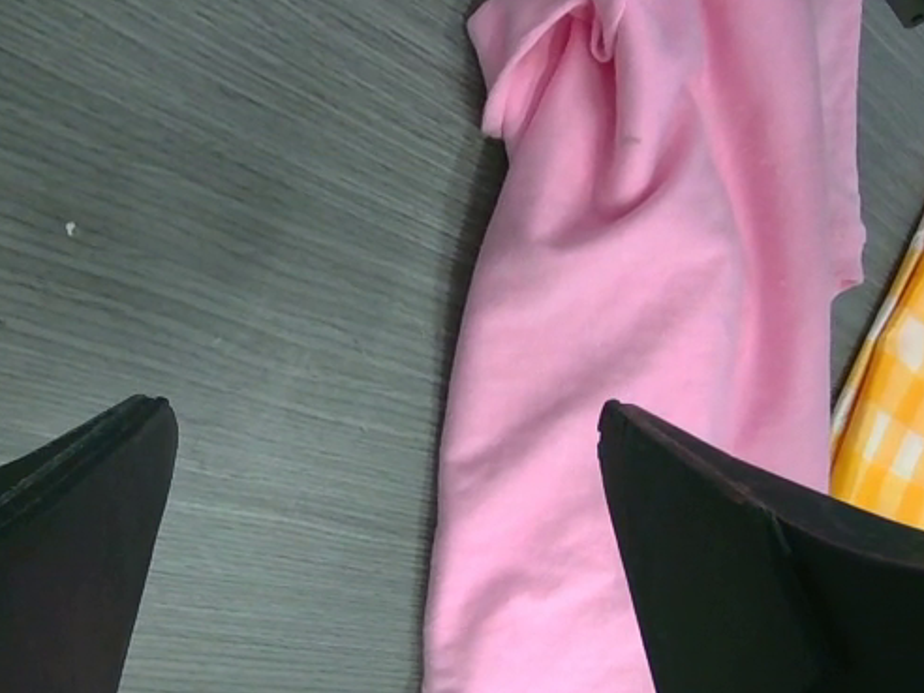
Query: Must the jaws be moved left so they line up with the orange-and-white checked cloth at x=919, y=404? Write 1 for yes and 0 for no.
Result: 0
Query: Must the jaws be moved left so they line up with the pink t-shirt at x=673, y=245? Write 1 for yes and 0 for no.
Result: 0
Query: What is the forward (approach-axis) distance from the jaw tips to the pink t-shirt? Reply in plain English.
Result: Around 8.1 centimetres forward.
Query: What is the depth gap between the gripper fingertips and the orange-and-white checked cloth, along the approach direction only? Reply in plain English.
Result: 13.3 centimetres forward.
